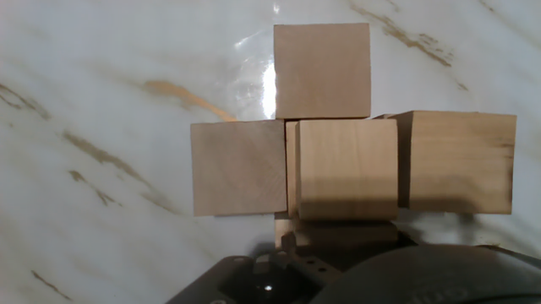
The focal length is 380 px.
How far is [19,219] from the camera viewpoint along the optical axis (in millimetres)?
297

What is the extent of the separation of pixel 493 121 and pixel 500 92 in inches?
5.08

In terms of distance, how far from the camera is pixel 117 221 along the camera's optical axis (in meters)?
0.30

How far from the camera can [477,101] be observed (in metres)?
0.29

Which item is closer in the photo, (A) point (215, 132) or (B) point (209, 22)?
(A) point (215, 132)

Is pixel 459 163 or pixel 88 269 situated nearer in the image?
pixel 459 163

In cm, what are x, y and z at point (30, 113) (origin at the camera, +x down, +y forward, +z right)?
(-3.1, 29.6, -19.0)

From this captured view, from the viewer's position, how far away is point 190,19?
0.29 meters

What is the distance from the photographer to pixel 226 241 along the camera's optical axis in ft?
0.97

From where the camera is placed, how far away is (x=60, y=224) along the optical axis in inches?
11.70

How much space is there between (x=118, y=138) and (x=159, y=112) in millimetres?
37

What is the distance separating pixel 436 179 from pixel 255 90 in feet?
0.51

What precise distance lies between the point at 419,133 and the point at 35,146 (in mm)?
279

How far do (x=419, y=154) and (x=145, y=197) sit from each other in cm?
20.6

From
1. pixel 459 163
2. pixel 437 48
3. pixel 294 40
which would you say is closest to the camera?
pixel 459 163

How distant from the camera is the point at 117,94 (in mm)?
296

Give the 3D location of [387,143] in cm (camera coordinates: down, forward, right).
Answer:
(-0.5, 18.9, 5.5)

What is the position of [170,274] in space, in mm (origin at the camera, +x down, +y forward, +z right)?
(94, 297, -82)

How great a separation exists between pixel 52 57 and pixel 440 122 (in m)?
0.28

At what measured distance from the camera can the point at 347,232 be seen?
0.613 feet

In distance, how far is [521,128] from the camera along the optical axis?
29.3 cm

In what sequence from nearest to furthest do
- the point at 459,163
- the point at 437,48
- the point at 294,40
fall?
the point at 459,163 < the point at 294,40 < the point at 437,48

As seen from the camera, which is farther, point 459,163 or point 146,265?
point 146,265
